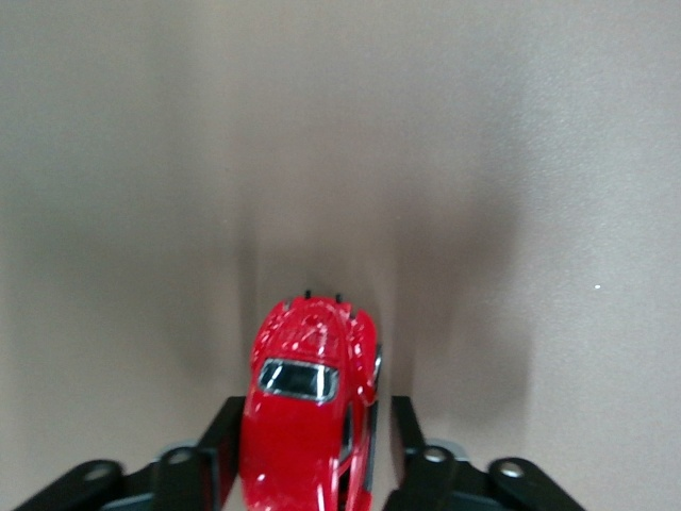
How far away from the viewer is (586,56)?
122 millimetres

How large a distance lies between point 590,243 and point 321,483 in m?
0.11

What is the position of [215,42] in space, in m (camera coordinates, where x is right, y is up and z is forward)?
(-0.046, 0.077, 0.145)

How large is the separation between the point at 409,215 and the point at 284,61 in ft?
0.22

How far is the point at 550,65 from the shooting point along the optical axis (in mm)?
124

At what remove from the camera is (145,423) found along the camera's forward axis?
190 millimetres

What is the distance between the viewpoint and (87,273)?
0.18 meters

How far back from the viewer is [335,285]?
0.15 meters

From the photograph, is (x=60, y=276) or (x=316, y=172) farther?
(x=60, y=276)

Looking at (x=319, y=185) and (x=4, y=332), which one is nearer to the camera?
(x=319, y=185)

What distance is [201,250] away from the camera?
16.3 centimetres

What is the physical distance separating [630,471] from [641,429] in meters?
0.02

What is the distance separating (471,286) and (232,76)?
0.11m

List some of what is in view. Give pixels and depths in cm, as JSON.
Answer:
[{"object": "red beetle toy", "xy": [309, 395], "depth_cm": 12.6}]

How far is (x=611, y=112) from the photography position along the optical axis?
12.3 centimetres

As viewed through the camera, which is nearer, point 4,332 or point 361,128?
point 361,128

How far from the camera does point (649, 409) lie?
0.450 ft

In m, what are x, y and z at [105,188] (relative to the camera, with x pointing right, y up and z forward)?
(-0.098, 0.029, 0.168)
